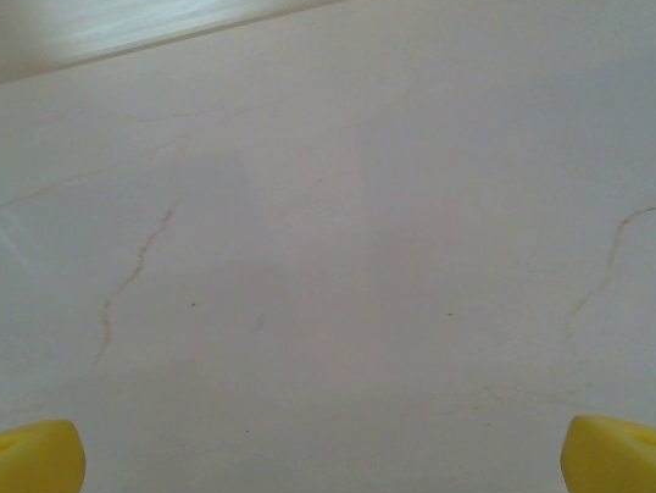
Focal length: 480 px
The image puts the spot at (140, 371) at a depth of one hundred eighty-four millimetres.
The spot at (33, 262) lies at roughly two hundred forty millimetres from the camera.
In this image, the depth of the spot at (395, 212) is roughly two hundred twenty-two millimetres.
